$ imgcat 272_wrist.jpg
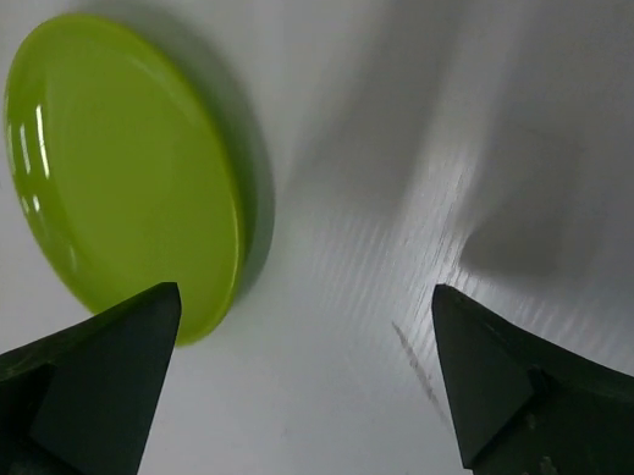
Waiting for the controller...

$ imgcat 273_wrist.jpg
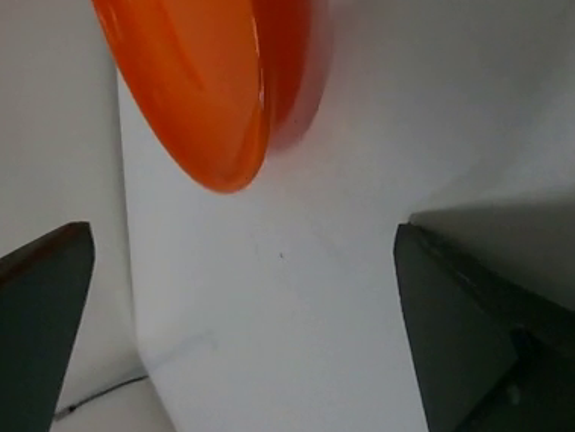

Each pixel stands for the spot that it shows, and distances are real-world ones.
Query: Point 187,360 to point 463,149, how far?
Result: Roughly 46.2 cm.
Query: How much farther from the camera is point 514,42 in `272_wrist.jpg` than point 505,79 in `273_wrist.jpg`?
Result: 2.3 cm.
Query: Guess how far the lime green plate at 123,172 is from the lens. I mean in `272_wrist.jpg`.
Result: Roughly 21.6 cm.
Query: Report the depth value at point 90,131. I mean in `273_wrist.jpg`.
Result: Roughly 39.2 cm.
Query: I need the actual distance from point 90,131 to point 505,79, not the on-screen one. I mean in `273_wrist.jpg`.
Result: Roughly 33.8 cm.
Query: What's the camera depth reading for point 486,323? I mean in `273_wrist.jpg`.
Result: Roughly 9.0 cm.
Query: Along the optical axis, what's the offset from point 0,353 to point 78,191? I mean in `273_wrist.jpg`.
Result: Roughly 35.1 cm.
